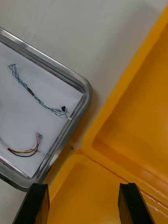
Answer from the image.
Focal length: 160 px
| distance from camera to the tray near <84, 93> | 31.4 cm |
| true distance the tray near <84, 93> to the spot at <5, 105> | 17.2 cm |
| the spot at <7, 25> depth from viewpoint | 32.6 cm |
| the spot at <5, 105> range from camera | 33.4 cm |
| camera range to the spot at <56, 79> | 32.2 cm |
